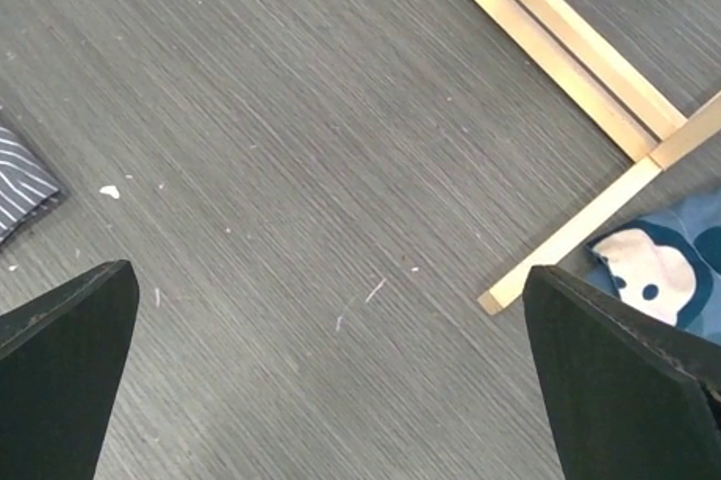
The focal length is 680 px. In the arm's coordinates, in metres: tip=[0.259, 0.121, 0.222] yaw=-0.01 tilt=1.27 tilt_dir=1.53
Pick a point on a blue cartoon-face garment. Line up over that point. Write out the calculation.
Blue cartoon-face garment: at (662, 266)
Where the gripper would land: (287, 392)
Gap right in the image: about 0.188 m
Gap up in the image: about 0.058 m
Image right, in the arm's axes = (cos(yaw), sin(yaw)) = (cos(-0.01), sin(-0.01)) = (1.000, -0.010)
Image up, in the arm's axes = (-sin(yaw), cos(yaw)) = (0.010, 1.000)
Move = gap right * image right + gap up * image up = 0.188 * (1.000, -0.010) + 0.058 * (0.010, 1.000) = (0.189, 0.056) m
Target = tip + move = (0.259, 0.121) + (0.189, 0.056) = (0.448, 0.177) m
Length of the move = sqrt(0.189^2 + 0.056^2) = 0.197 m
Lined up before moving (within 0.02 m)? 0.197 >= 0.02, so no
